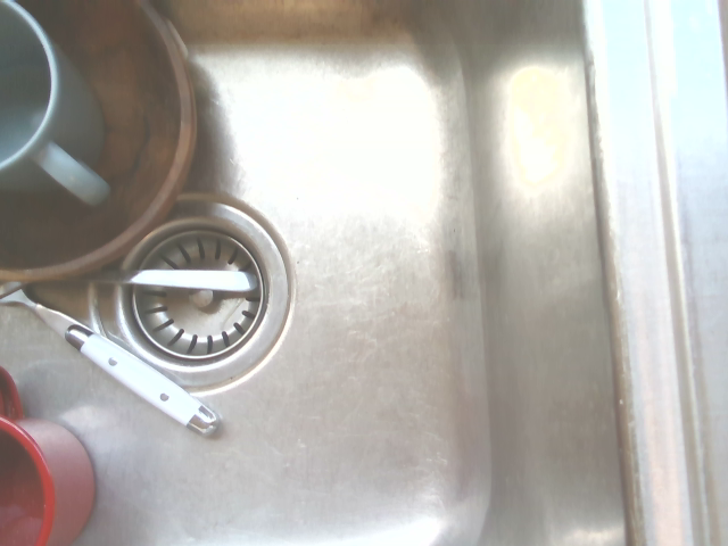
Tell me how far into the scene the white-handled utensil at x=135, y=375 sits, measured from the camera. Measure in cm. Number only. 39.5
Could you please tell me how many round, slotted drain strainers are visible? Just one
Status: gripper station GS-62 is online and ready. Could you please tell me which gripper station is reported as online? GS-62
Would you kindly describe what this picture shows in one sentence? A metal sink seen from above holds a grey mug in a brown bowl, a red mug, and white-handled cutlery near the drain.
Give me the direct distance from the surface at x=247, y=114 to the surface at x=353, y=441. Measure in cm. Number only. 20.4
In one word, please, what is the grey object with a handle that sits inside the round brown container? Mug
